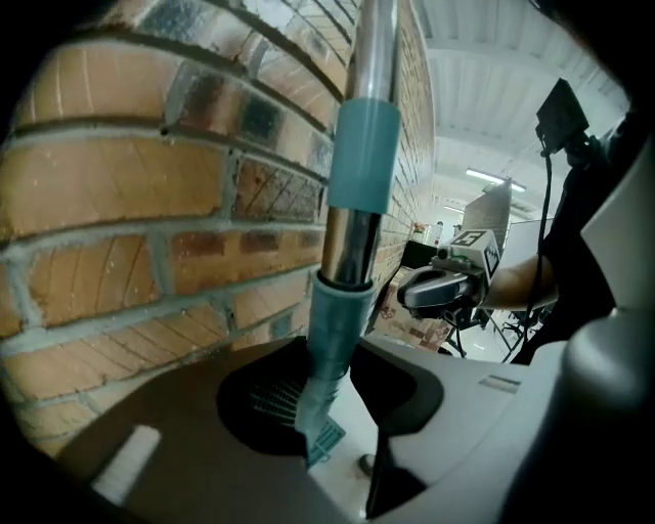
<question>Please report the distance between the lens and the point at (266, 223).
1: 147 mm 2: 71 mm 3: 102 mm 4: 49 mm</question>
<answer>1</answer>
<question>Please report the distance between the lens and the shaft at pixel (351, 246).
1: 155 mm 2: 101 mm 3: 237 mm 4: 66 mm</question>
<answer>4</answer>
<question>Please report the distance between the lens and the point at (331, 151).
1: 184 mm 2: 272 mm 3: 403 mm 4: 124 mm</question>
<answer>1</answer>
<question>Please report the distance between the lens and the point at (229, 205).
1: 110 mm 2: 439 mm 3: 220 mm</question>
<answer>1</answer>
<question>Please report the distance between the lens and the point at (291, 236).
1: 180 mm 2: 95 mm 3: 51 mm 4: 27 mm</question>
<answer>1</answer>
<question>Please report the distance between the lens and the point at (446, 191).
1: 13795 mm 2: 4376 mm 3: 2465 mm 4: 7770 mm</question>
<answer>2</answer>
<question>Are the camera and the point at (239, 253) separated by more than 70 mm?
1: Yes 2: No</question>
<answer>1</answer>
